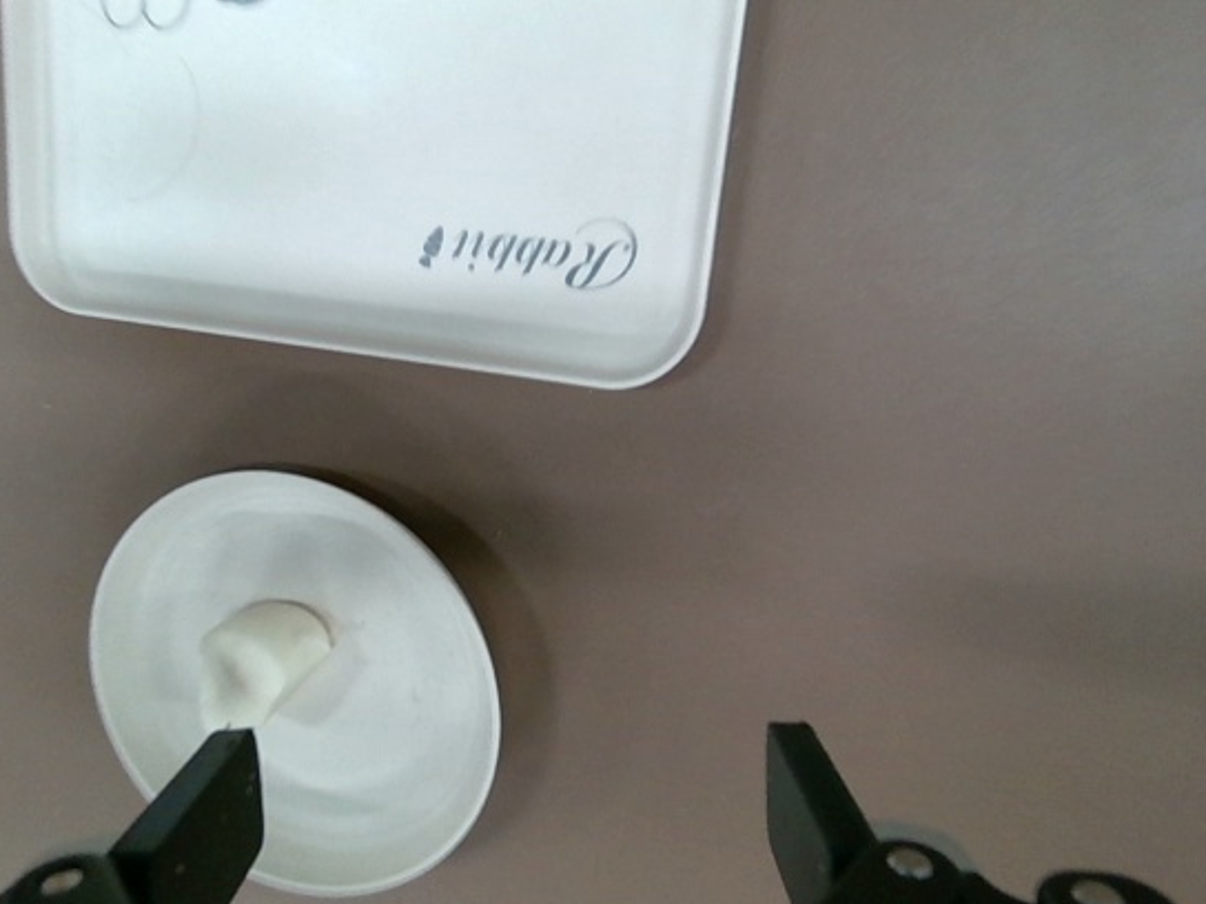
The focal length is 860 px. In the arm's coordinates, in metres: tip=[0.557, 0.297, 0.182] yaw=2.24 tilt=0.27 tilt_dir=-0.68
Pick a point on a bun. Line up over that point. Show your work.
Bun: pixel (269, 659)
Spot straight below the gripper: (660, 497)
Offset right in the image ~ -0.165 m
Offset up in the image ~ -0.073 m
Image right, in the arm's axes = (cos(yaw), sin(yaw)) = (cos(2.24), sin(2.24)) = (-0.620, 0.784)
Image up, in the arm's axes = (-sin(yaw), cos(yaw)) = (-0.784, -0.620)
Move = offset right * image right + offset up * image up = -0.165 * (-0.620, 0.784) + (-0.073) * (-0.784, -0.620) = (0.160, -0.084) m
New position = tip + move = (0.557, 0.297) + (0.160, -0.084) = (0.717, 0.213) m
Length of the move = sqrt(0.160**2 + (-0.084)**2) = 0.181 m
Lined up before moving (within 0.02 m)? 0.181 >= 0.02, so no
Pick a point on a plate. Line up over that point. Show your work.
Plate: pixel (389, 781)
Spot straight below the gripper: (660, 497)
Offset right in the image ~ -0.123 m
Offset up in the image ~ -0.138 m
Image right, in the arm's axes = (cos(yaw), sin(yaw)) = (cos(2.24), sin(2.24)) = (-0.620, 0.784)
Image up, in the arm's axes = (-sin(yaw), cos(yaw)) = (-0.784, -0.620)
Move = offset right * image right + offset up * image up = -0.123 * (-0.620, 0.784) + (-0.138) * (-0.784, -0.620) = (0.184, -0.011) m
New position = tip + move = (0.557, 0.297) + (0.184, -0.011) = (0.741, 0.286) m
Length of the move = sqrt(0.184**2 + (-0.011)**2) = 0.184 m
Lined up before moving (within 0.02 m)? 0.184 >= 0.02, so no
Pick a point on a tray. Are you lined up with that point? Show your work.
Tray: pixel (389, 114)
Spot straight below the gripper: (660, 497)
Offset right in the image ~ -0.107 m
Offset up in the image ~ 0.152 m
Image right, in the arm's axes = (cos(yaw), sin(yaw)) = (cos(2.24), sin(2.24)) = (-0.620, 0.784)
Image up, in the arm's axes = (-sin(yaw), cos(yaw)) = (-0.784, -0.620)
Move = offset right * image right + offset up * image up = -0.107 * (-0.620, 0.784) + 0.152 * (-0.784, -0.620) = (-0.053, -0.178) m
New position = tip + move = (0.557, 0.297) + (-0.053, -0.178) = (0.504, 0.119) m
Length of the move = sqrt((-0.053)**2 + (-0.178)**2) = 0.186 m
Lined up (within 0.02 m)? 0.186 >= 0.02, so no
